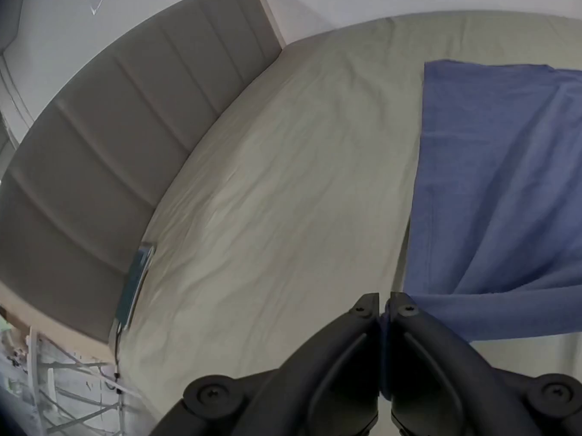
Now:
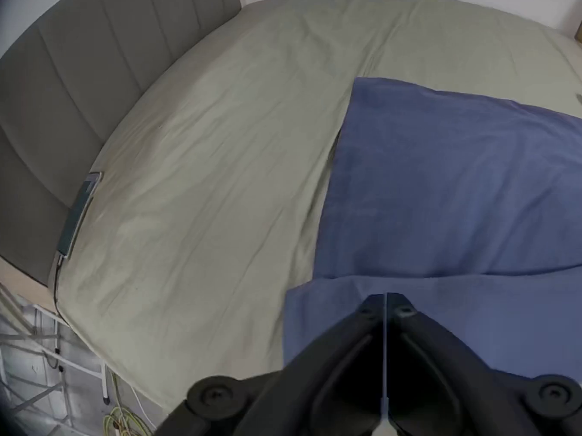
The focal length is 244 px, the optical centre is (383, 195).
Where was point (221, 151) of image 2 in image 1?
[275, 241]
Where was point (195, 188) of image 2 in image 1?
[252, 286]
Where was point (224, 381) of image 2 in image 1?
on the gripper
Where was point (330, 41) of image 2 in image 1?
[382, 85]
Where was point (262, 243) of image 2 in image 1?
hidden
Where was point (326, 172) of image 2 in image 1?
[399, 277]
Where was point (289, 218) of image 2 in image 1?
hidden
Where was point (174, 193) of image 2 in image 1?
[230, 289]
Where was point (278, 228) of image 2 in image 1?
hidden
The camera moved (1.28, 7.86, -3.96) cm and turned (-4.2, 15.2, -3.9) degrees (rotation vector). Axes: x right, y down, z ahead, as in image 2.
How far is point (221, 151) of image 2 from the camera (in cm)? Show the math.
Same point in image 1: (275, 241)
Lens distortion: too large to triangulate
Depth ≈ 25.7 cm
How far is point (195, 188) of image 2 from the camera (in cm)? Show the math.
Same point in image 1: (252, 286)
Lens distortion: too large to triangulate
Depth ≈ 22.7 cm
